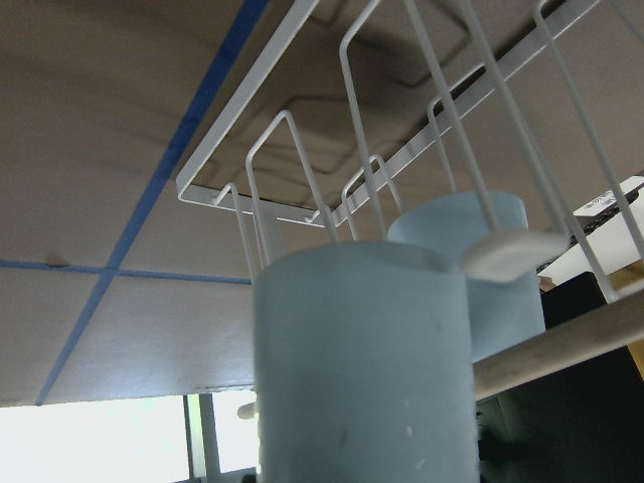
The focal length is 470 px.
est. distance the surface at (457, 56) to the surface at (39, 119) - 0.22 m
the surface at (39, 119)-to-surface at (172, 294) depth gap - 0.20 m
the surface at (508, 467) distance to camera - 0.65 m
